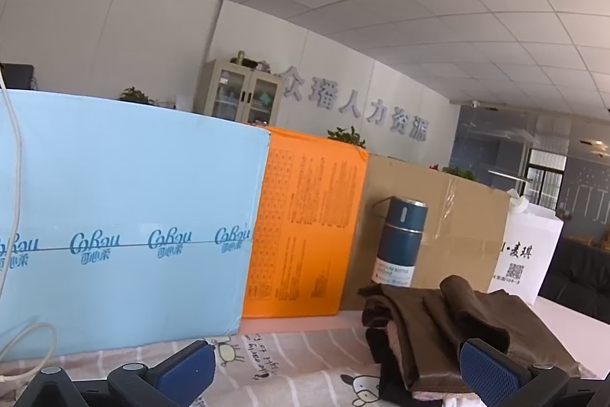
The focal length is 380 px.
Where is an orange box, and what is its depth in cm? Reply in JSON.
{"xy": [312, 178], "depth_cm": 55.3}
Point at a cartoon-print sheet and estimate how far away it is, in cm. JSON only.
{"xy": [281, 389], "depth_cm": 35.0}
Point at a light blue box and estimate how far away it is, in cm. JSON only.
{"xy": [132, 247], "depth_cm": 34.2}
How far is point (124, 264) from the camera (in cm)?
33.8
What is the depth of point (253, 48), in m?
3.696
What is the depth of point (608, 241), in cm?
555.8
